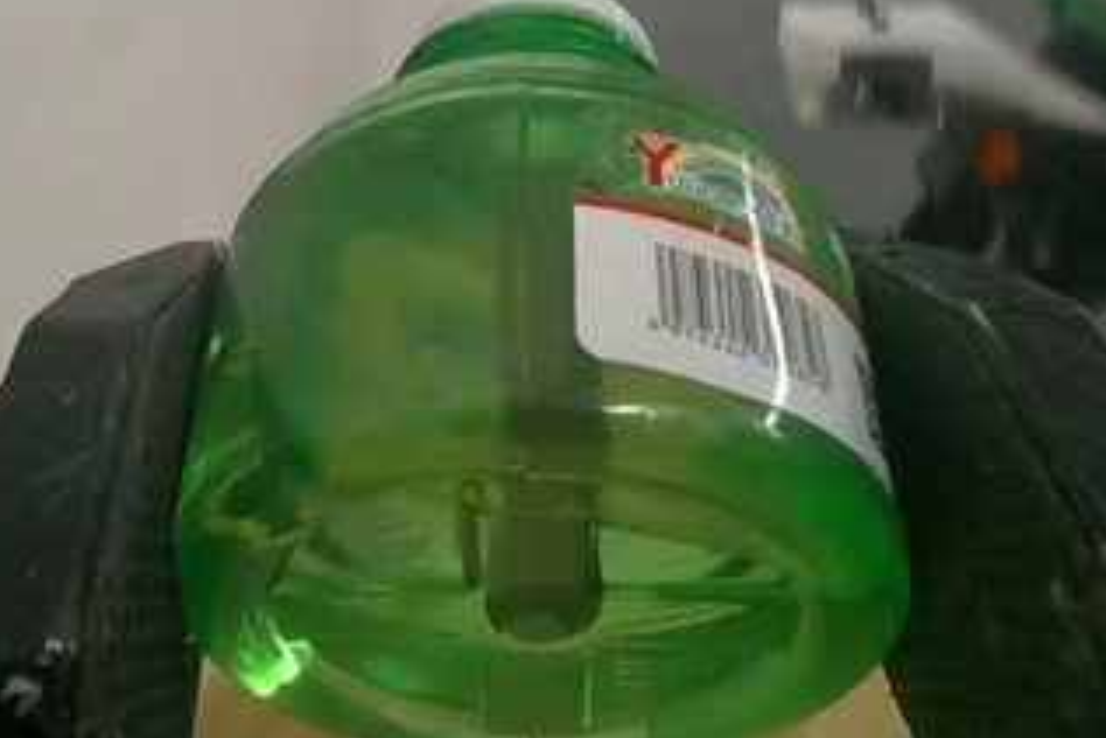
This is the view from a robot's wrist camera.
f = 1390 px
The physical width of the bottle comes out to 4.8 cm.
The bottle appears at a camera distance of 6.8 cm.
